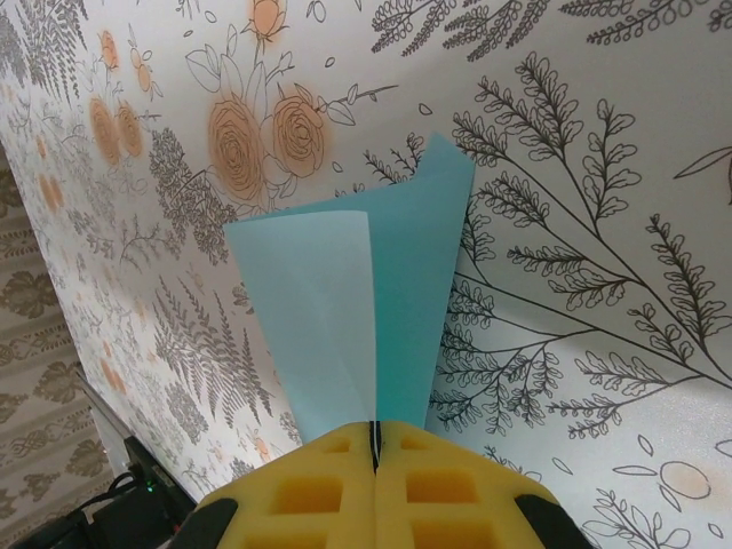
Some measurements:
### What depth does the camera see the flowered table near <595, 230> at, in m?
About 0.093 m

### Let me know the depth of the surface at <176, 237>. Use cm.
About 24.3 cm

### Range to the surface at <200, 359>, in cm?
About 27.8 cm

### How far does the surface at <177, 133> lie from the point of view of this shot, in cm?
About 20.5 cm

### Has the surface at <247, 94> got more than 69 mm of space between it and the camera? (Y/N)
Y

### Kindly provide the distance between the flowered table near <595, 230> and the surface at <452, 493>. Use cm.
About 6.0 cm

